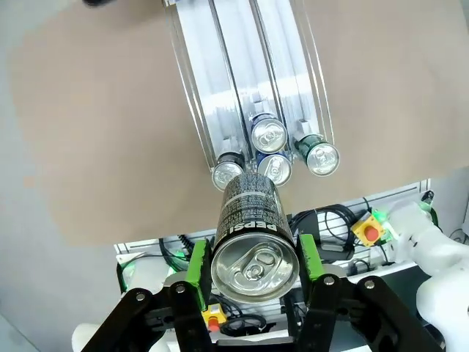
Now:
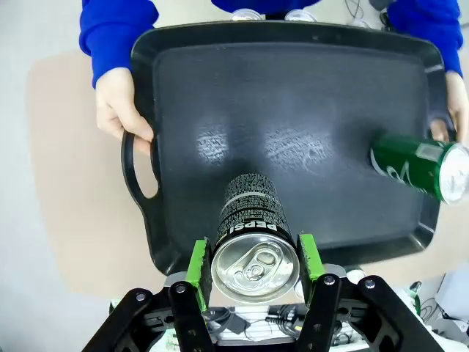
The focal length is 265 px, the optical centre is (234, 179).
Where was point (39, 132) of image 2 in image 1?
[23, 101]
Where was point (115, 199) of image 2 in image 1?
[92, 138]
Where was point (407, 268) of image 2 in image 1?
[405, 165]
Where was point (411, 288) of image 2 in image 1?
[423, 199]
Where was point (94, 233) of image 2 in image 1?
[80, 178]
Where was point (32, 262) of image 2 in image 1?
[56, 257]
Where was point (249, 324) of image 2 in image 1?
hidden
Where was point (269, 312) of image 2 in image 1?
hidden
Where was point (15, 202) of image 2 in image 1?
[29, 202]
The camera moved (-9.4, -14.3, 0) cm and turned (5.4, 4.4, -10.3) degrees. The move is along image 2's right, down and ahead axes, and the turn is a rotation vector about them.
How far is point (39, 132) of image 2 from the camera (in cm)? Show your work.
Same point in image 1: (23, 101)
Lens distortion: too large to triangulate
Estimated depth ≈ 48.6 cm
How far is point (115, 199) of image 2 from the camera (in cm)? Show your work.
Same point in image 1: (92, 138)
Lens distortion: too large to triangulate
Estimated depth ≈ 51.9 cm
